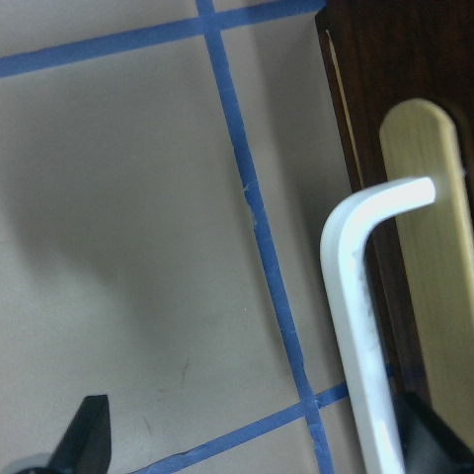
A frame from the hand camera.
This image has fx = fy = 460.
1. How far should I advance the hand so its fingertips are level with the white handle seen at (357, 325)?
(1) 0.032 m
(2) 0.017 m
1
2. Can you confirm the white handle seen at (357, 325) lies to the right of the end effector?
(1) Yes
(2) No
1
